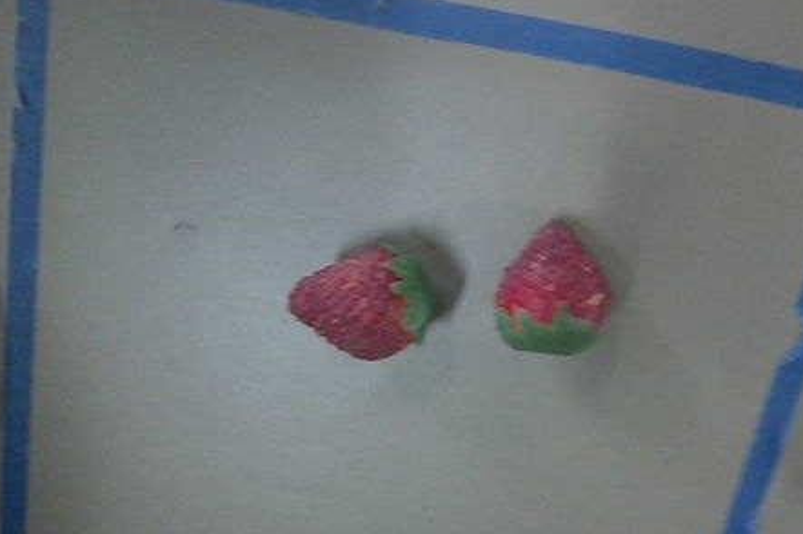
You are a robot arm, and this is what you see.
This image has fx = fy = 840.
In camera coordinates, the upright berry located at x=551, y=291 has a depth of 22.2 centimeters.
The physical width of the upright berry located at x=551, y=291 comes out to 2.9 centimeters.
